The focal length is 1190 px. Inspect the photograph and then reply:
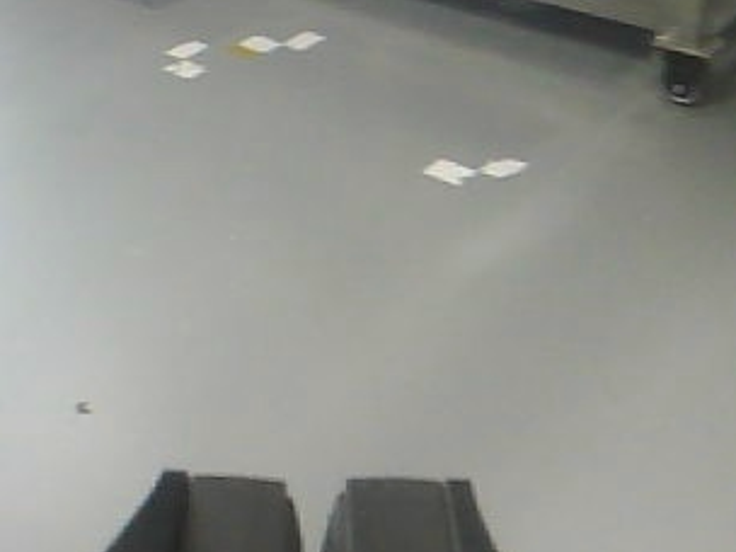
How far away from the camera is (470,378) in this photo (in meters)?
1.41

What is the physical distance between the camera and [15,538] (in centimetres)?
123.9

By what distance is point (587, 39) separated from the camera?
2098 millimetres

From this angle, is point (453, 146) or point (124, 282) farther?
point (453, 146)

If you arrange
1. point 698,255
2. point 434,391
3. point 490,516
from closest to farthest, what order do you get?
1. point 490,516
2. point 434,391
3. point 698,255

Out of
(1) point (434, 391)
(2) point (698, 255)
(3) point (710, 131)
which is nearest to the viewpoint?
(1) point (434, 391)

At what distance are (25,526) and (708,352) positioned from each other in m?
0.80

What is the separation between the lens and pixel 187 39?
2.19 m

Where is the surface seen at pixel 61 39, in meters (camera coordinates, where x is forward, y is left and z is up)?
(2.214, 0.571, 0.441)

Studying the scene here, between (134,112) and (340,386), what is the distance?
78.1cm

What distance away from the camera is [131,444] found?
1.35 meters

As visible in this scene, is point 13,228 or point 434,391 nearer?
point 434,391

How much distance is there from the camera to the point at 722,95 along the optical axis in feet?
6.32

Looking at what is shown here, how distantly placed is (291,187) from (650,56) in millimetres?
675

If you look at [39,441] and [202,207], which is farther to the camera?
[202,207]

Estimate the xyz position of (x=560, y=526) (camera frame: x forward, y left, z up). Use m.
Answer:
(1.227, -0.192, -0.252)

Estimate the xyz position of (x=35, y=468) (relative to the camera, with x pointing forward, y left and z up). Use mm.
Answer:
(1319, 372, -215)

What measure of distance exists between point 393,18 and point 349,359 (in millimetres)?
960

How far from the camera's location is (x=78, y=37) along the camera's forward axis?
222.0 cm

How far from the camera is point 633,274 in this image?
1.56m

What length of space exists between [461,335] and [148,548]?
54.01 inches

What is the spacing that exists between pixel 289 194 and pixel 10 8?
933 millimetres

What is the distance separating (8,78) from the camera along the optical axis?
6.899 feet
